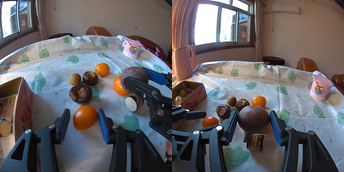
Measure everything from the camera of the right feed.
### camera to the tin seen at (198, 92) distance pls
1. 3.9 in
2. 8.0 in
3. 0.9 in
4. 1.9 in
2.

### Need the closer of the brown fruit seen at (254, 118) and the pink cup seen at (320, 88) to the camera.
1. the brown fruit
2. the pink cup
1.

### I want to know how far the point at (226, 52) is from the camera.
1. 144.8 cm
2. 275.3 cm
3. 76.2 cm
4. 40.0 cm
1.

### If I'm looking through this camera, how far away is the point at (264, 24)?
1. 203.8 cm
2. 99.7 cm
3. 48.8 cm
1.

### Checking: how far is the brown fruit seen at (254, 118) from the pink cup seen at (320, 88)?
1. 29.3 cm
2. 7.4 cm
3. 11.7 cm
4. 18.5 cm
1.

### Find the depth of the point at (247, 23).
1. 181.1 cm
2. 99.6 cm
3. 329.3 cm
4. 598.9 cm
1.

